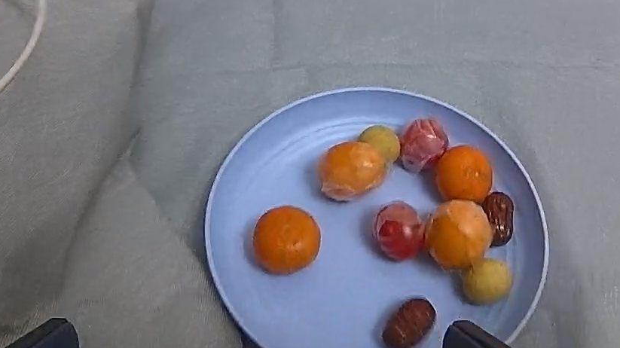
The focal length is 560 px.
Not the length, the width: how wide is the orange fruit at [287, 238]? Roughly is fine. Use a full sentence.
The width of the orange fruit at [287, 238] is 37mm.
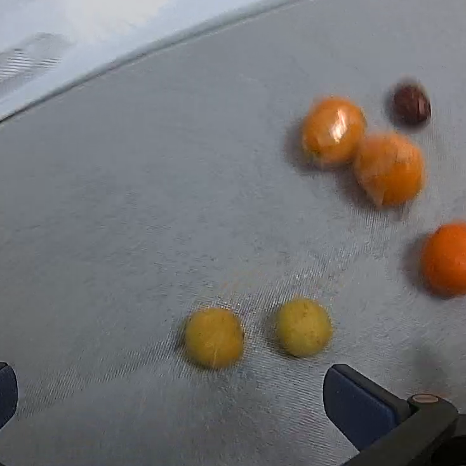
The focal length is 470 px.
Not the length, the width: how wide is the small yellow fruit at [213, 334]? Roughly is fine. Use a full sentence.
The width of the small yellow fruit at [213, 334] is 26mm.
